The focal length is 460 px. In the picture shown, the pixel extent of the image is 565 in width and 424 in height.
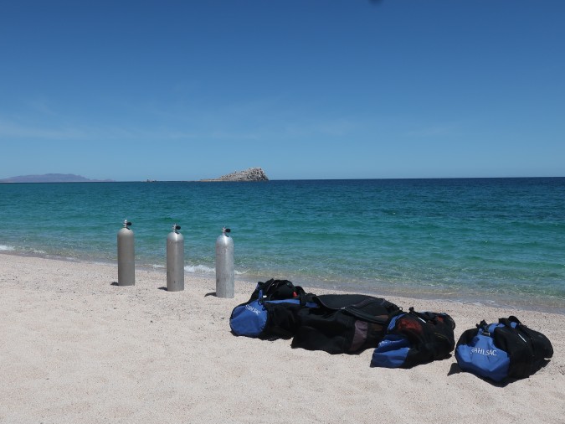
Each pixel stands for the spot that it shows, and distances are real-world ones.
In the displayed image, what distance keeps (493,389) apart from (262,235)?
43.8 ft

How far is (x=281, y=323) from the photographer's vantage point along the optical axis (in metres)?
5.03

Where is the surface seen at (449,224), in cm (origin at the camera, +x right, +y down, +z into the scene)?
(738, 57, 2092)

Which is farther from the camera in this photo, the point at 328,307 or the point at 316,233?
the point at 316,233

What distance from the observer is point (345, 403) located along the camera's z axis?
3592 mm

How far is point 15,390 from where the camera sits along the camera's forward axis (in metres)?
3.54

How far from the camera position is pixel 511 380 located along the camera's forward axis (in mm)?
4095

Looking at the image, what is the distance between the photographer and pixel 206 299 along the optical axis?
6894 mm

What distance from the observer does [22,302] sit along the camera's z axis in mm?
6157

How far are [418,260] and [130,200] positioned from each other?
40478 mm

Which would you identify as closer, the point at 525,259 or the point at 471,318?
the point at 471,318

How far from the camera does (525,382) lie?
4.07 metres

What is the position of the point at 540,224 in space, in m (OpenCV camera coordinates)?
(11.36, 0.57, 21.09)

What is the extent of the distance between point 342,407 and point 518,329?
2.02 metres

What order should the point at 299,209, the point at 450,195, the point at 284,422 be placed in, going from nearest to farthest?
the point at 284,422 < the point at 299,209 < the point at 450,195

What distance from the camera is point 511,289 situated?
9093 millimetres

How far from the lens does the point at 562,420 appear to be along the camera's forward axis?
345 cm

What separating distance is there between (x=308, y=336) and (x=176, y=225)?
3.53 meters

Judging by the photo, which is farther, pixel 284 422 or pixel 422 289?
pixel 422 289

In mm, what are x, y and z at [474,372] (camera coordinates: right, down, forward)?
(1662, 1393, 4146)

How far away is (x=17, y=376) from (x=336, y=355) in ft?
9.38

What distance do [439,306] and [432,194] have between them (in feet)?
162

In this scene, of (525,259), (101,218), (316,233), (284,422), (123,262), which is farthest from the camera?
(101,218)
